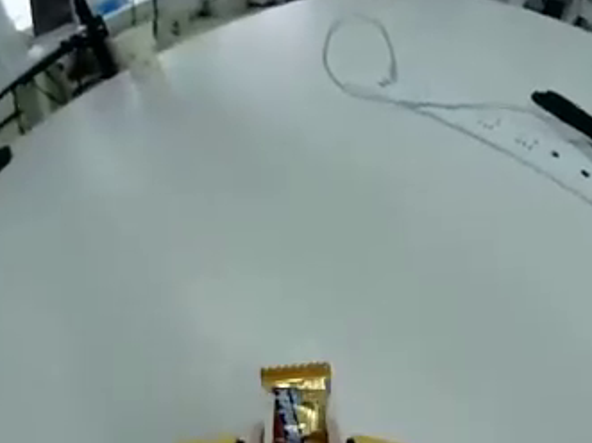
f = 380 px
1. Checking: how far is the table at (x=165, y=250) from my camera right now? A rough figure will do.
~266 mm
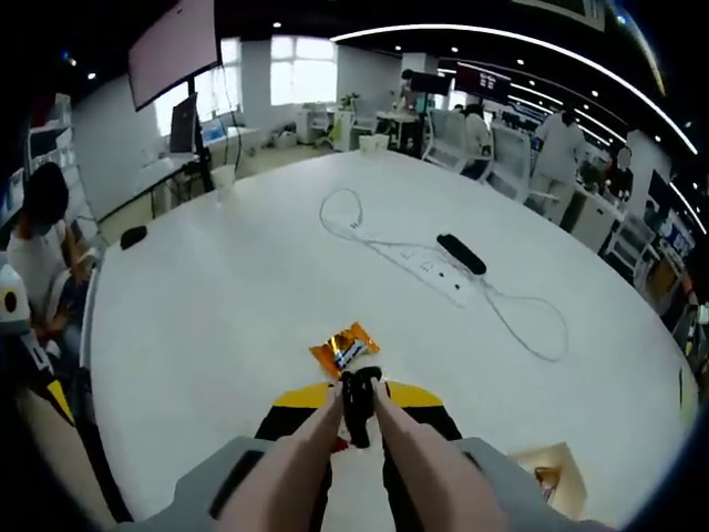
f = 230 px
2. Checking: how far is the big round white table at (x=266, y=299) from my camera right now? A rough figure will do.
~317 mm
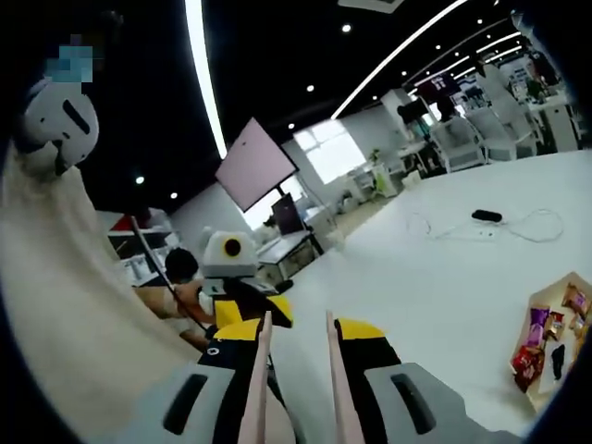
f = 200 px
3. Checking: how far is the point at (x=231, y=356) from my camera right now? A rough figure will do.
~64 mm
